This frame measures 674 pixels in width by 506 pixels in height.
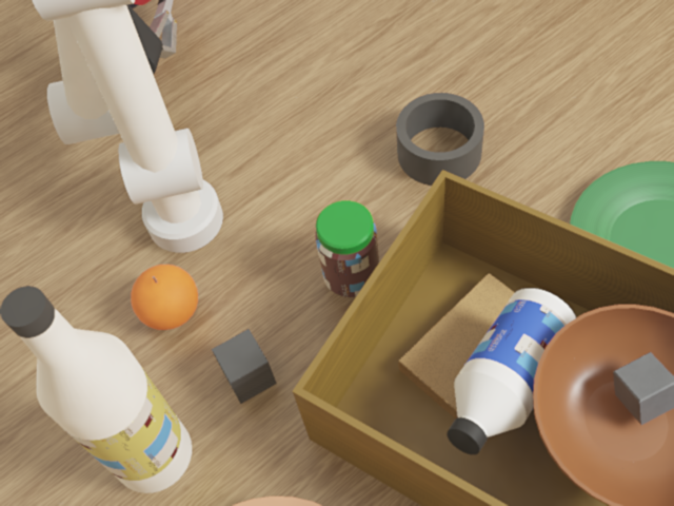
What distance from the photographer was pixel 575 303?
82.5 centimetres

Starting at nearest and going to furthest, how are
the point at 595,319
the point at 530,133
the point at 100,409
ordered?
the point at 100,409
the point at 595,319
the point at 530,133

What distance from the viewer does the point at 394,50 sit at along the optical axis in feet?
3.41

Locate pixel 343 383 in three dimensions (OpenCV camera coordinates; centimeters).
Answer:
(0.6, 12.3, 77.8)

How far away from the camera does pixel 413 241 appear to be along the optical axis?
0.78m

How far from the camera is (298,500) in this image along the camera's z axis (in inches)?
28.90

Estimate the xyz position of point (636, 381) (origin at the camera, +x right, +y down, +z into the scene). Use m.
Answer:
(0.244, 0.104, 0.667)

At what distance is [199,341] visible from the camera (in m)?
0.85

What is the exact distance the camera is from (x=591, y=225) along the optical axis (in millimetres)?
863

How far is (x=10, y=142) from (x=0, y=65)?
0.460 feet

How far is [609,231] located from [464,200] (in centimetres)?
18.1

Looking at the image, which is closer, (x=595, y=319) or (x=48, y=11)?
(x=48, y=11)

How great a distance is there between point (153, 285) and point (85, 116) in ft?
0.60

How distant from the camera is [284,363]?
32.45 inches

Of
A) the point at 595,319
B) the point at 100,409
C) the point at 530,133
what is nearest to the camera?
the point at 100,409

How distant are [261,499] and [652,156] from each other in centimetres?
56.3

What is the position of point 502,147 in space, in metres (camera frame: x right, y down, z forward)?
(0.190, -0.122, 0.942)

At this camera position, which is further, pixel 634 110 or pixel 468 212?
pixel 634 110

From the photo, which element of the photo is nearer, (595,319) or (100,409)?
(100,409)

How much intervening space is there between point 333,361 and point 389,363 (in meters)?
0.11

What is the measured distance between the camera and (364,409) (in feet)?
2.58

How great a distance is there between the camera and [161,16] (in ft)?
3.35

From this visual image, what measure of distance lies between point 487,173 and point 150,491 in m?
0.49
